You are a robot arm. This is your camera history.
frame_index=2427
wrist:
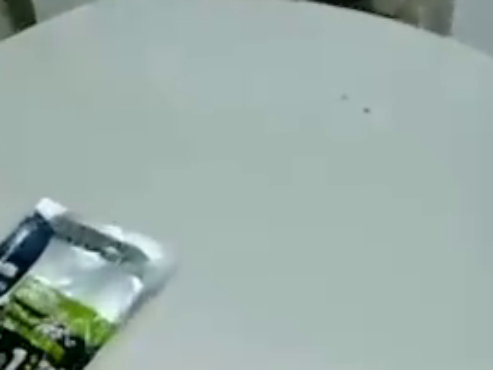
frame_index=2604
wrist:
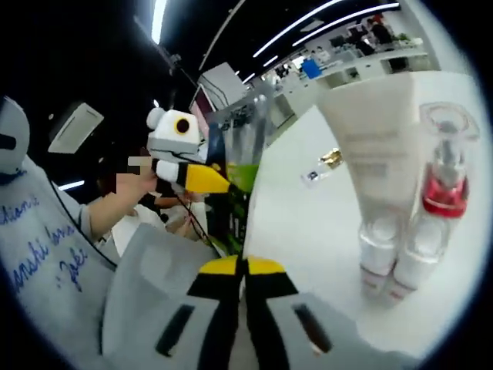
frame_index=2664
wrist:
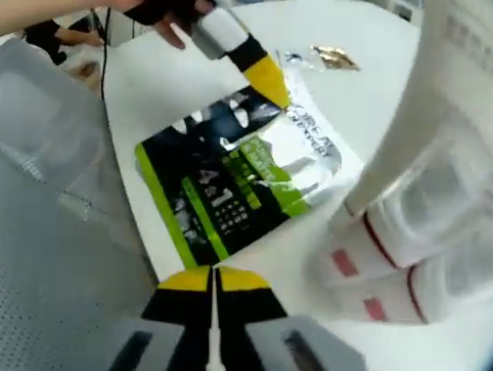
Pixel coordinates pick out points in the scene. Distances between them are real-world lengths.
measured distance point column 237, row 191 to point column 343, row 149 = 100 mm
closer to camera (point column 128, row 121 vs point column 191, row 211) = point column 191, row 211
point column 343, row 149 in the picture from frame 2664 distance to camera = 174 mm
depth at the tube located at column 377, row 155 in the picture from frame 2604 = 61 mm
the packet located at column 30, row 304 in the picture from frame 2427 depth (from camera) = 186 mm
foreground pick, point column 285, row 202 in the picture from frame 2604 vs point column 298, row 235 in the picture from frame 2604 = point column 298, row 235 in the picture from frame 2604
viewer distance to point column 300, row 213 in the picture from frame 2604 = 274 mm
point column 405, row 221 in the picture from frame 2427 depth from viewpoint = 272 mm
